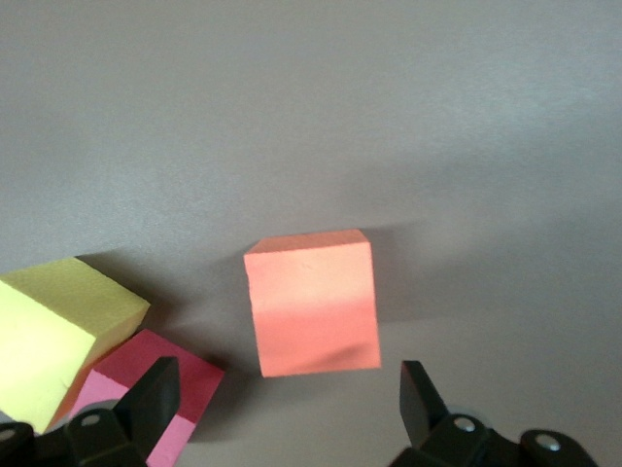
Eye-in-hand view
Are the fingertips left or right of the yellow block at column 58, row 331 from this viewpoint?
right
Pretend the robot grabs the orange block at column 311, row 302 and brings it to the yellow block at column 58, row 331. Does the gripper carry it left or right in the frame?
left
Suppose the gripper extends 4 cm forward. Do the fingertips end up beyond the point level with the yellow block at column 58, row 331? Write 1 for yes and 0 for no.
1
